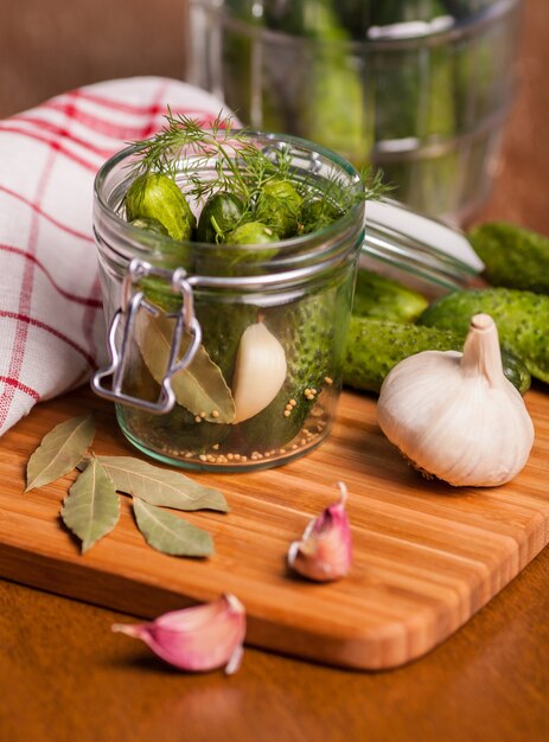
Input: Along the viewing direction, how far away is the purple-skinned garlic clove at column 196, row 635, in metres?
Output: About 0.547 metres.
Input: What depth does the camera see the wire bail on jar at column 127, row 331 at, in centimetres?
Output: About 58.5 centimetres.
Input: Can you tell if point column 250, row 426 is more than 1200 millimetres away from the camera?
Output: No.
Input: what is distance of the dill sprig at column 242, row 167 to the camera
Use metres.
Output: About 0.653 metres.
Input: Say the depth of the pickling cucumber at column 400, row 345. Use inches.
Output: About 26.1 inches.
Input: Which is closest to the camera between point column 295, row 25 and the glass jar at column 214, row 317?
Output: The glass jar at column 214, row 317.
